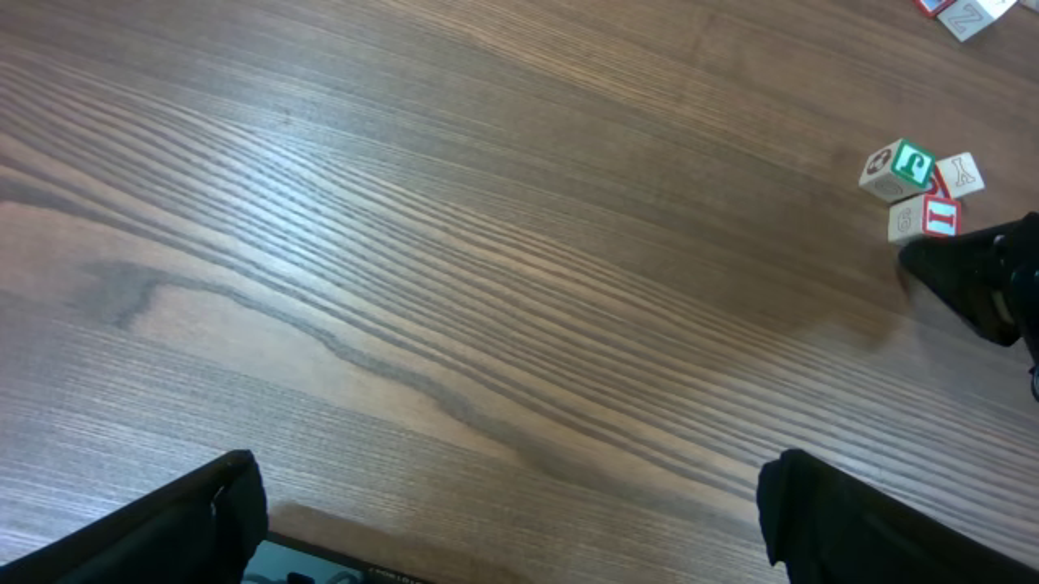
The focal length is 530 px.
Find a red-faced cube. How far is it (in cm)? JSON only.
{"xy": [926, 216], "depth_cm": 36.1}
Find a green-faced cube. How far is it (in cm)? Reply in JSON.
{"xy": [900, 164], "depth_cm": 36.7}
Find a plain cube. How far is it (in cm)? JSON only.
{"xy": [958, 172], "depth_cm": 37.1}
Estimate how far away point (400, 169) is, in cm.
35.7
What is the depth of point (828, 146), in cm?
39.7
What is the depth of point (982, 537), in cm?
35.6
